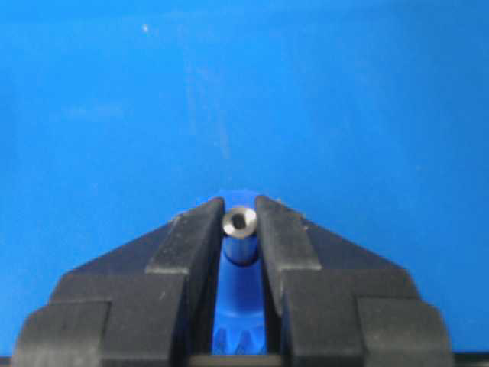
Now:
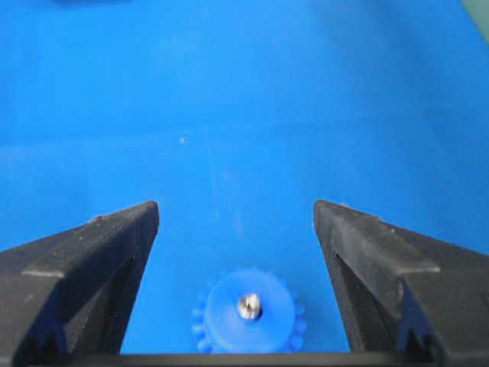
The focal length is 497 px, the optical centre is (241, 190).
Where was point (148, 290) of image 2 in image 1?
[94, 225]
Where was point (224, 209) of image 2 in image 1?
[199, 117]
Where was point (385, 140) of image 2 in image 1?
[411, 30]
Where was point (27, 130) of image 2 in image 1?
out of view
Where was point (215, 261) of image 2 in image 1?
[188, 184]
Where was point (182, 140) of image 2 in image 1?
[141, 28]
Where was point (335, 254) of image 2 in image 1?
on the gripper
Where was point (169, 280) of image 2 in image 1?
[124, 211]
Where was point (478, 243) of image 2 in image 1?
out of view
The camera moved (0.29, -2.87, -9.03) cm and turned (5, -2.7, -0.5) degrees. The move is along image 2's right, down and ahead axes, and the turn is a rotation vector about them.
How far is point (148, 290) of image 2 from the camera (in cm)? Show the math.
Same point in image 1: (94, 225)
Lens distortion: small
Without the rotation = (94, 225) rotated by (-5, 2.7, 0.5) degrees = (117, 267)
Shift in x = 117 - 148 = -31 px
Pixels from centre = 117 - 241 = -124 px
Depth = (focal length · move right - pixels from centre · move ahead) / shift = (497 · 0.29 - (-124) · (-9.03)) / (-31) = (144.13 - 1119.72) / (-31) = -975.59 / (-31) = 31.5 cm
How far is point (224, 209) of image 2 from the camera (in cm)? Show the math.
Same point in image 1: (199, 117)
Lens distortion: small
Without the rotation = (199, 117) rotated by (-5, 2.7, 0.5) degrees = (223, 161)
Shift in y = 161 - 209 = -48 px
Pixels from centre = 161 - 190 = -29 px
Depth = (focal length · move down - pixels from centre · move ahead) / shift = (497 · (-2.87) - (-29) · (-9.03)) / (-48) = (-1426.39 - 261.87) / (-48) = -1688.26 / (-48) = 35.2 cm
